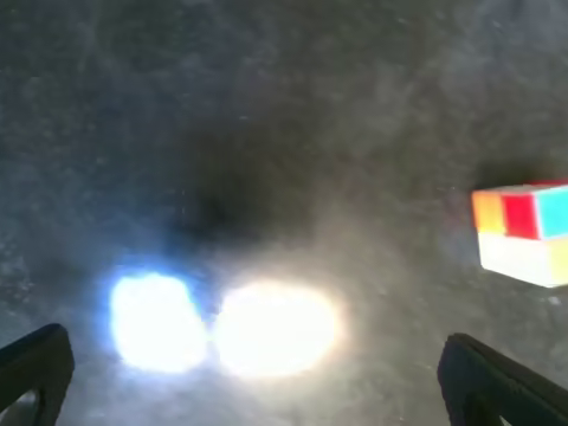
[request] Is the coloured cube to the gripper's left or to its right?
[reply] right
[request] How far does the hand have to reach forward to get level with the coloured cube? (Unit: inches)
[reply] 4.0 inches
